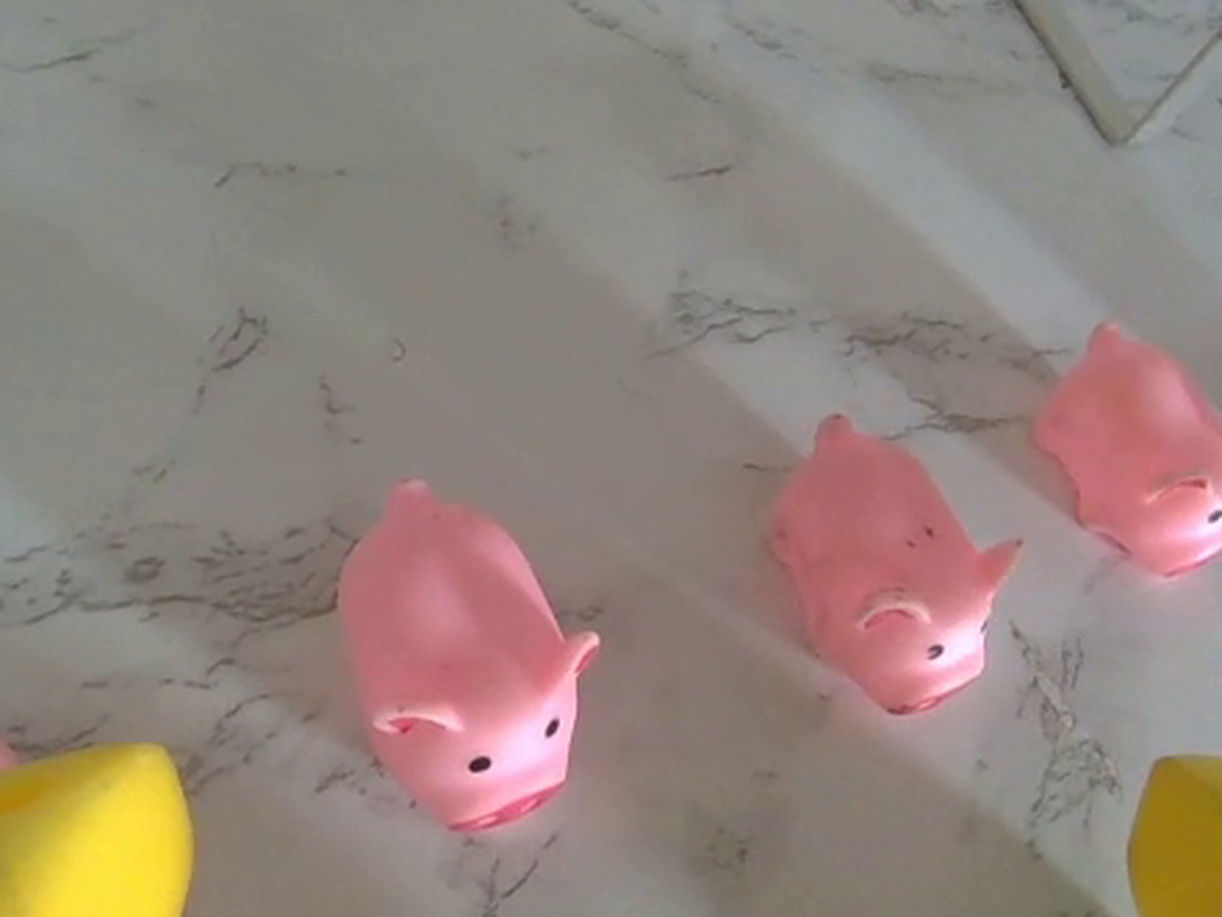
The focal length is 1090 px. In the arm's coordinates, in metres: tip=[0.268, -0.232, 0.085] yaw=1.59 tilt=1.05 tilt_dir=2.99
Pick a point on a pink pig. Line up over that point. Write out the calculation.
Pink pig: pixel (466, 663)
Spot straight below the gripper: (519, 912)
Offset right in the image ≈ -0.013 m
Offset up in the image ≈ 0.029 m
Image right, in the arm's axes = (cos(yaw), sin(yaw)) = (cos(1.59), sin(1.59)) = (-0.019, 1.000)
Image up, in the arm's axes = (-sin(yaw), cos(yaw)) = (-1.000, -0.019)
Move = offset right × image right + offset up × image up = -0.013 × (-0.019, 1.000) + 0.029 × (-1.000, -0.019) = (-0.029, -0.014) m
New position = tip + move = (0.268, -0.232) + (-0.029, -0.014) = (0.239, -0.246) m
Length of the move = √((-0.029)² + (-0.014)²) = 0.032 m
Lined up already (within 0.02 m)? 0.032 ≥ 0.02, so no
